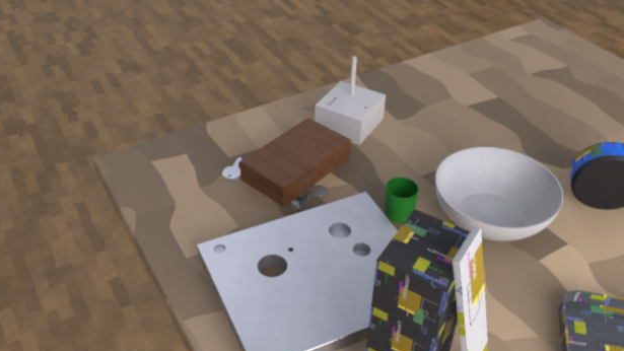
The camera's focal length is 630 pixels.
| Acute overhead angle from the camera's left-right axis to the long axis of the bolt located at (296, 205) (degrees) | 44 |
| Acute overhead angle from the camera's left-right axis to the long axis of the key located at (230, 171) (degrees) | 74 |
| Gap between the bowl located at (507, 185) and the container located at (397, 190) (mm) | 19 |
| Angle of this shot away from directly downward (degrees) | 50 |
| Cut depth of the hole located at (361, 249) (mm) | 12 |
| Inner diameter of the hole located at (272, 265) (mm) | 33 |
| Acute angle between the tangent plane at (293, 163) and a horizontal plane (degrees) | 0 |
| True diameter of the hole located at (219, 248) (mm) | 14 |
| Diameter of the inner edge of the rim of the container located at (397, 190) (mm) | 37 |
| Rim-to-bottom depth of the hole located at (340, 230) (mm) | 10 |
